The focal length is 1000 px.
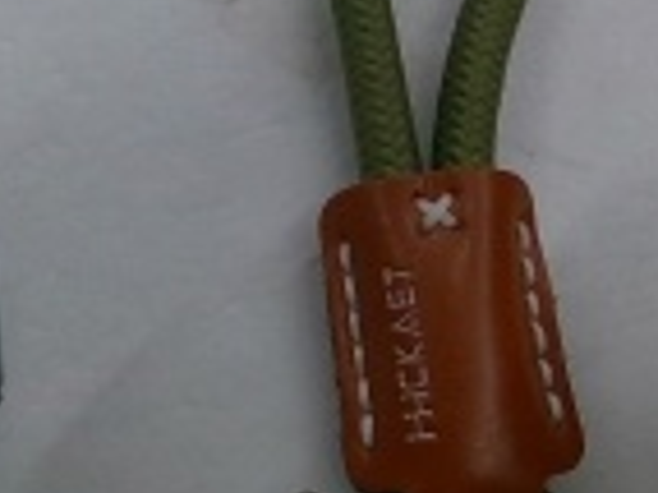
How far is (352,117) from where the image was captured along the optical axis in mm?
120

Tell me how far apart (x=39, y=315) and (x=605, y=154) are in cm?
7.3

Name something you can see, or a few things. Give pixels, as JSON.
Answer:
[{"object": "olive cord keychain", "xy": [439, 255]}]

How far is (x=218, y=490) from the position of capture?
11.3 centimetres

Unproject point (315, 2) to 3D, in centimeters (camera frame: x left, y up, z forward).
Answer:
(0.2, 3.2, 13.0)

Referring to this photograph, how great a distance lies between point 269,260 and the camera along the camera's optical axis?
12.1 cm

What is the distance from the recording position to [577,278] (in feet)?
0.410

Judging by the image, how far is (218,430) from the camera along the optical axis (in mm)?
115

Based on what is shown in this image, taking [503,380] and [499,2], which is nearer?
[503,380]

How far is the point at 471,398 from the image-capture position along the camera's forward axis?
0.104 meters

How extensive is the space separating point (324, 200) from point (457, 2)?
3.3cm

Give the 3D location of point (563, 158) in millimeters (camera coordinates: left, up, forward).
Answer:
(-30, 11, 129)

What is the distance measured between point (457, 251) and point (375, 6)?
0.111ft

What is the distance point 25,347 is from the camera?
0.114m

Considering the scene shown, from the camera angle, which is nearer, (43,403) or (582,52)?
(43,403)

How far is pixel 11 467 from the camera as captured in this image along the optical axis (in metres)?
0.111
